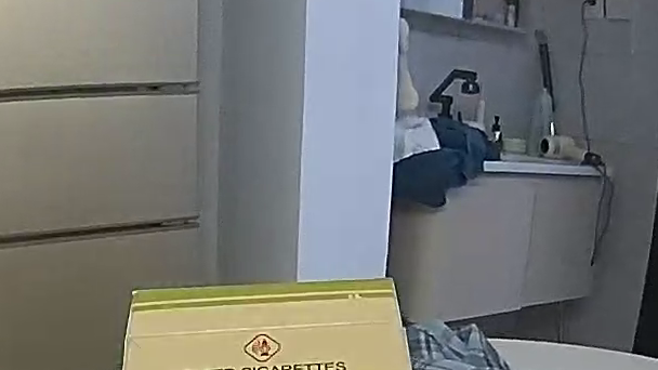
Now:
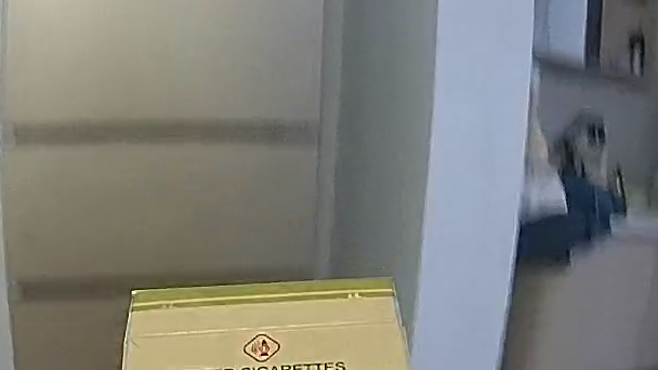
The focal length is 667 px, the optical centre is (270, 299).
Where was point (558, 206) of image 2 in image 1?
[430, 145]
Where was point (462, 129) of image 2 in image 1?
[334, 80]
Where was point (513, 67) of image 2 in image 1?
[382, 25]
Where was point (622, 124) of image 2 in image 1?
[497, 74]
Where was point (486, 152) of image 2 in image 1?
[358, 100]
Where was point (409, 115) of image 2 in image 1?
[284, 70]
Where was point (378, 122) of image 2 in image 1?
[256, 80]
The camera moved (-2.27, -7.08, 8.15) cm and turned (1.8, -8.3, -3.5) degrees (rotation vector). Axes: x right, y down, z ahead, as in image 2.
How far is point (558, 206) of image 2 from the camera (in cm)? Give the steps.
Same point in image 1: (430, 145)
Lens distortion: too large to triangulate
Depth ≈ 136.7 cm
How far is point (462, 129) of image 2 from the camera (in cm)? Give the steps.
Same point in image 1: (334, 80)
Lens distortion: too large to triangulate
Depth ≈ 126.4 cm
